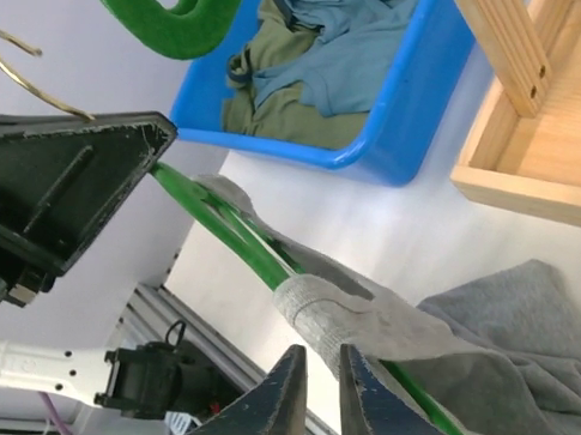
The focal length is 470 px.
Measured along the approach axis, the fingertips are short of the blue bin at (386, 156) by 32.1 centimeters.
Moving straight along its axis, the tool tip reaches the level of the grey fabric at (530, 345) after 12.4 centimeters.
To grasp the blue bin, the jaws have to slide right.
